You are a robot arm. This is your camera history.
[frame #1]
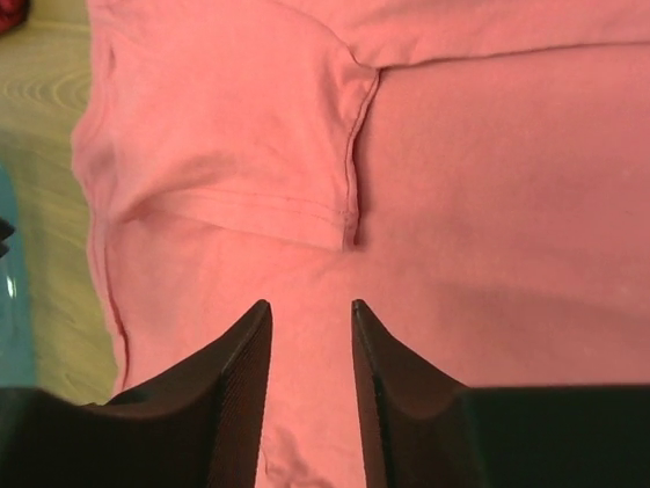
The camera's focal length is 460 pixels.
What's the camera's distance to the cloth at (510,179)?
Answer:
Roughly 17.9 cm.
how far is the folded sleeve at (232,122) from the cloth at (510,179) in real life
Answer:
Roughly 15.8 cm.
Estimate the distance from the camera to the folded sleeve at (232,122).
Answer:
Roughly 26.2 cm.
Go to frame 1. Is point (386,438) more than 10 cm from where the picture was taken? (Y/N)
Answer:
N.
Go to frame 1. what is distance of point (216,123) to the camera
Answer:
Roughly 27.1 cm.
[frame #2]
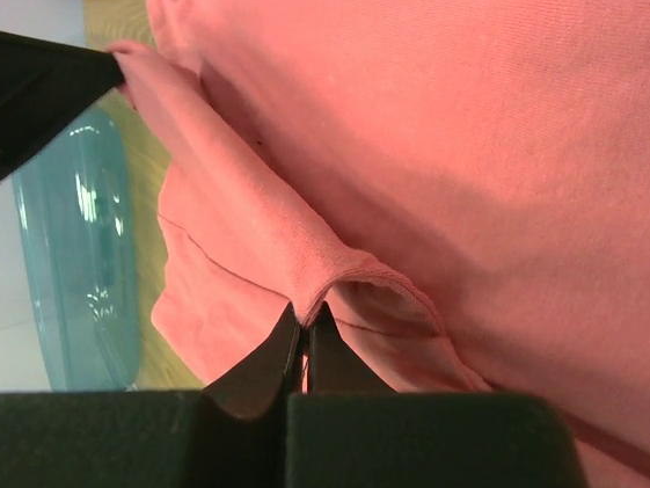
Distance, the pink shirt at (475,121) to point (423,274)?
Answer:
Roughly 5.0 cm.
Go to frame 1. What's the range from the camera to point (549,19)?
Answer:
Roughly 16.4 cm.
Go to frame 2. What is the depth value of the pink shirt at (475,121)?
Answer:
Roughly 12.5 cm.
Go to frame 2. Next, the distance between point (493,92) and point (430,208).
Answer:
Roughly 3.8 cm.
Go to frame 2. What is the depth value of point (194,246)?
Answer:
Roughly 28.6 cm.
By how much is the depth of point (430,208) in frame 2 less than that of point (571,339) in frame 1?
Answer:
3.3 cm.
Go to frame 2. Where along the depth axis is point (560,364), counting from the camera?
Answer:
Roughly 11.3 cm.
